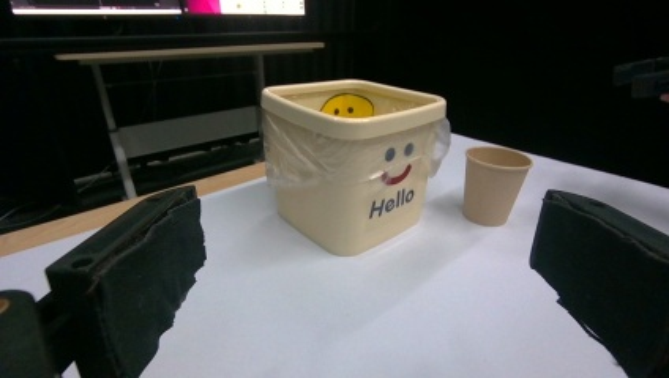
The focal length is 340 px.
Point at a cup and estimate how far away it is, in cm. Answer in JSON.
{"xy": [483, 200], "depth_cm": 40.1}
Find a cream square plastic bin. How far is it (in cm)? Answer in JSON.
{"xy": [355, 133], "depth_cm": 29.2}
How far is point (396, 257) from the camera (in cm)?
36.2
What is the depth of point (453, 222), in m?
0.423
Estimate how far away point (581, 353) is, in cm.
25.7
